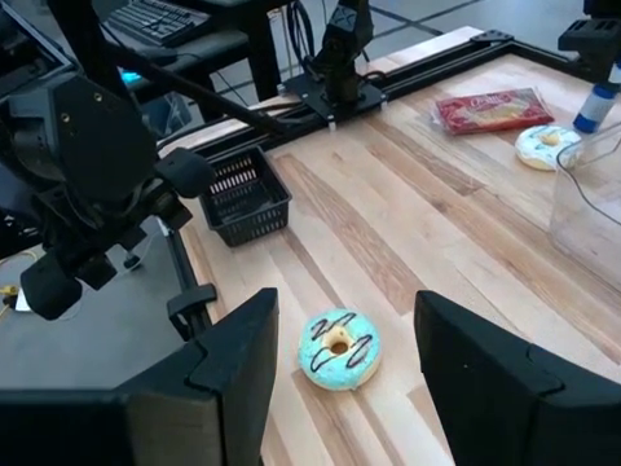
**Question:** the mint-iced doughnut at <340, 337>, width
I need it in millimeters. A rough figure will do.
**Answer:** about 77 millimeters

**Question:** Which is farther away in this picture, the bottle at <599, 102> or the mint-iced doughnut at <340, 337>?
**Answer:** the bottle

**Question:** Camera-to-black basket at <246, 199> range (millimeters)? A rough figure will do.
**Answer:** about 637 millimeters

